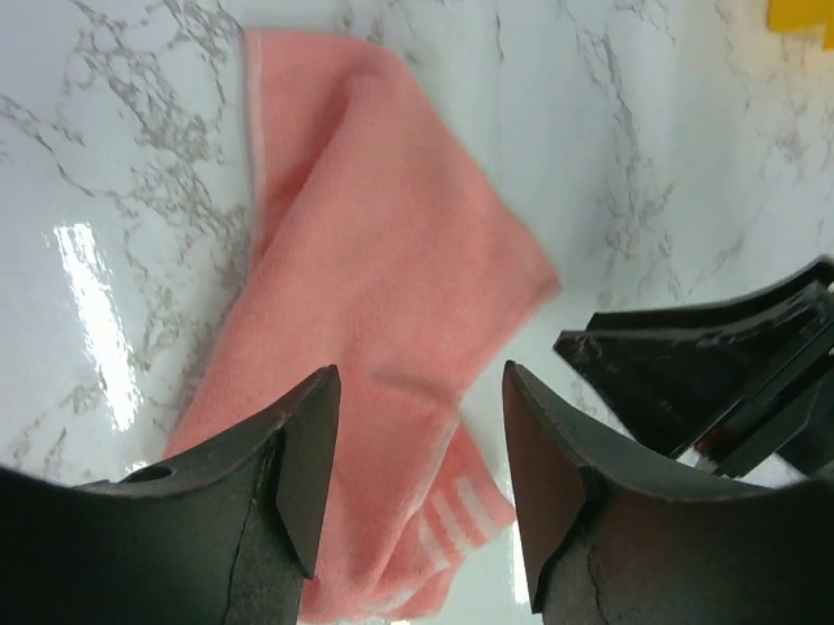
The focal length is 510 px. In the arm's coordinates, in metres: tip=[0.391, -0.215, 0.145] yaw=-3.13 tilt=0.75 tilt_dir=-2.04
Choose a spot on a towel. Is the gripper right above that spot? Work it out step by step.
Towel: at (378, 261)
Spot straight below the gripper: (325, 298)
Offset right in the picture ≈ 0.031 m
Offset up in the picture ≈ 0.017 m
Picture right, in the arm's axes = (cos(yaw), sin(yaw)) = (cos(-3.13), sin(-3.13)) = (-1.000, -0.012)
Picture up, in the arm's axes = (-sin(yaw), cos(yaw)) = (0.012, -1.000)
Move = offset right × picture right + offset up × picture up = 0.031 × (-1.000, -0.012) + 0.017 × (0.012, -1.000) = (-0.031, -0.017) m
New position = tip + move = (0.391, -0.215) + (-0.031, -0.017) = (0.360, -0.232) m
Length of the move = √((-0.031)² + (-0.017)²) = 0.035 m
Lined up (within 0.02 m)? 0.035 ≥ 0.02, so no
